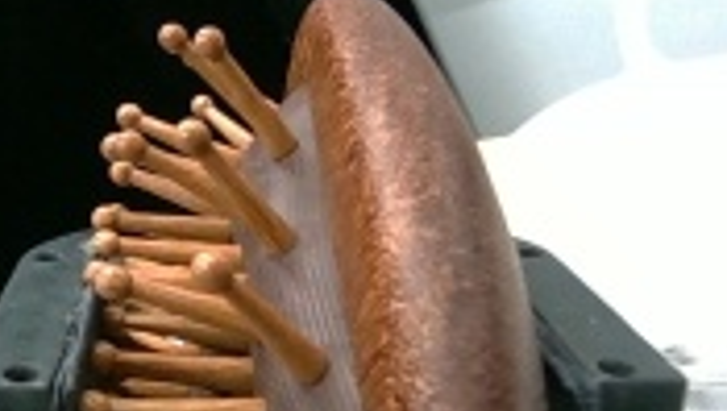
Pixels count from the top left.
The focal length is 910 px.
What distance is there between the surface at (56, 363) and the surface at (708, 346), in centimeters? 20.1cm
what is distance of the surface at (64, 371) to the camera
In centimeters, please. 8.2cm
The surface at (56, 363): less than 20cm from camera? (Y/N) Y
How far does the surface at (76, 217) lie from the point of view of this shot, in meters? 1.449m
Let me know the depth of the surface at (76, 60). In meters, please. 1.457m
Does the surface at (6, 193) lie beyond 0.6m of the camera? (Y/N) Y
